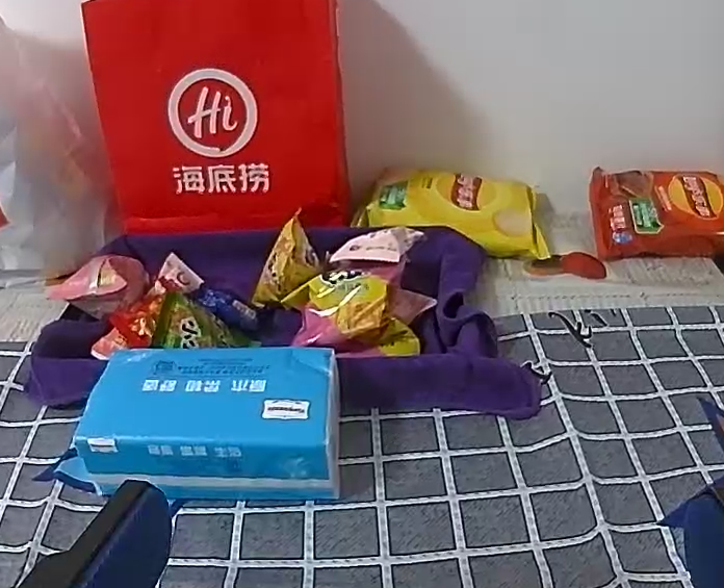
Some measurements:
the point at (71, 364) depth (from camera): 0.436m.
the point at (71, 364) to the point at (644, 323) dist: 0.455m.
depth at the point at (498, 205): 0.628m.
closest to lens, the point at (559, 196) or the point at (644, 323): The point at (644, 323).
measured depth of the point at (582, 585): 0.303m.
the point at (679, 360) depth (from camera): 0.460m.
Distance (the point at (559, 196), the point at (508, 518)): 0.453m.
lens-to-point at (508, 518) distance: 0.351m.
